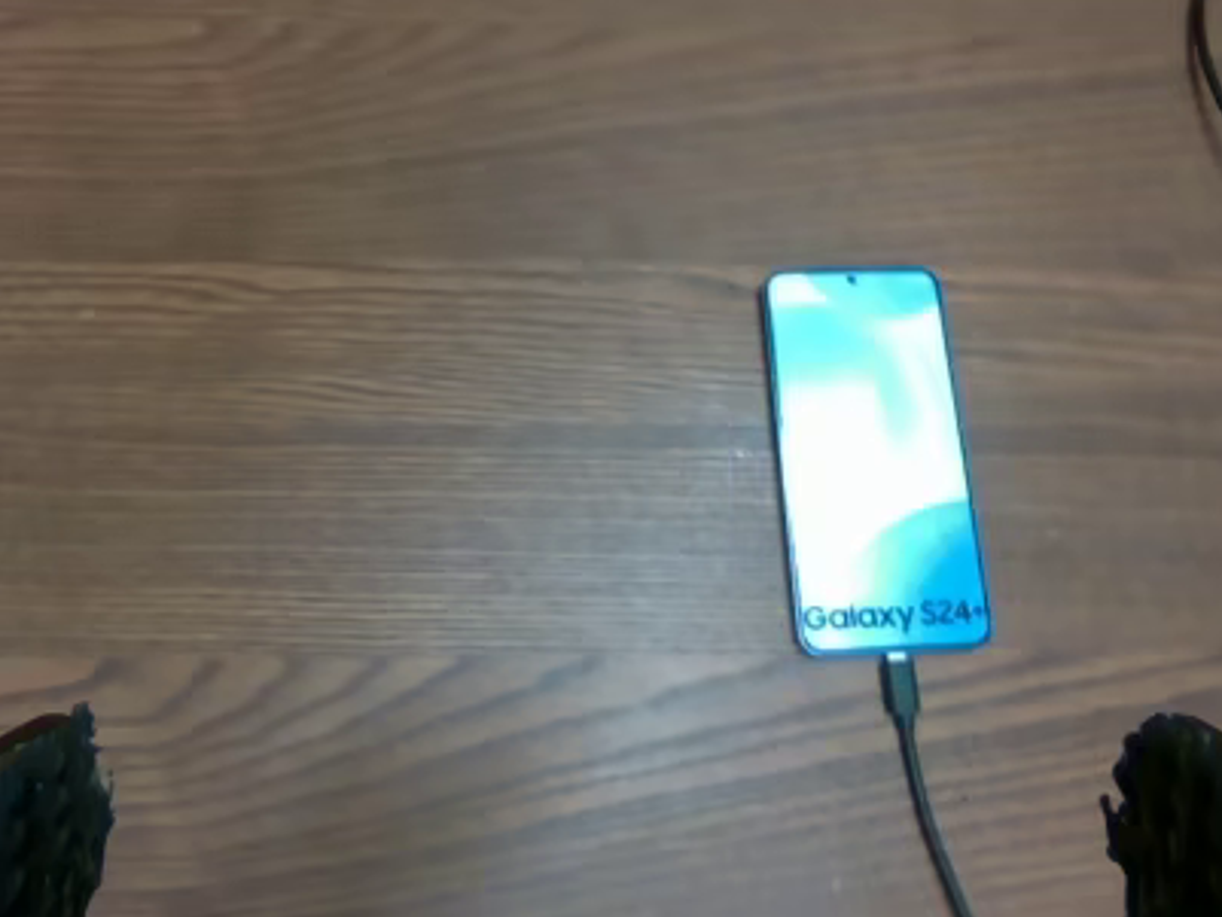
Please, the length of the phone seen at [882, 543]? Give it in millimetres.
About 156 millimetres.
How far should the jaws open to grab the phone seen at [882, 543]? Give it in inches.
About 3.0 inches.
